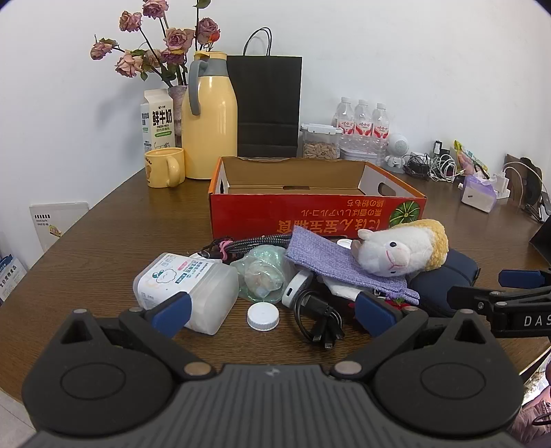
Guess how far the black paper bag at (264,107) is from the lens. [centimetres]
Its depth is about 66.0cm.
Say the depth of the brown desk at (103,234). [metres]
Its depth is about 0.353m.
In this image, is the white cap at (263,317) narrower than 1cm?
No
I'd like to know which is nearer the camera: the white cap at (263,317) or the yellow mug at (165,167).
Looks like the white cap.
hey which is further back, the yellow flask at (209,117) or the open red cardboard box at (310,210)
The yellow flask sits farther back.
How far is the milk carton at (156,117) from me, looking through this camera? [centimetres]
Approximately 58.1cm.
